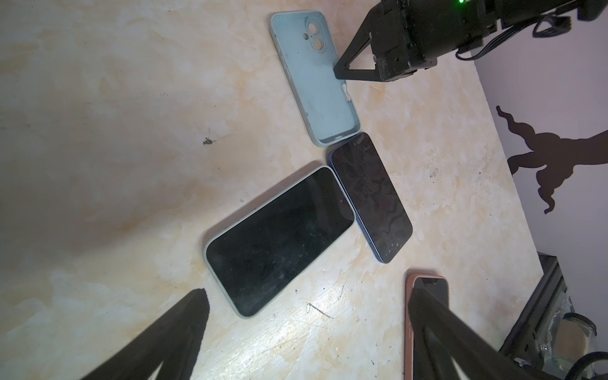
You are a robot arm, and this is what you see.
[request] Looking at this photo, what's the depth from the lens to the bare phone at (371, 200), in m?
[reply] 0.263
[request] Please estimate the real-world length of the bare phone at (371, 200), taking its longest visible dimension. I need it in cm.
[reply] 14.8
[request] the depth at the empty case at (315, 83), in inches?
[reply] 10.3
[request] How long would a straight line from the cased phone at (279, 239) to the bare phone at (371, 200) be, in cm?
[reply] 12.5
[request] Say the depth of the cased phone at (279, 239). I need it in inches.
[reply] 8.0
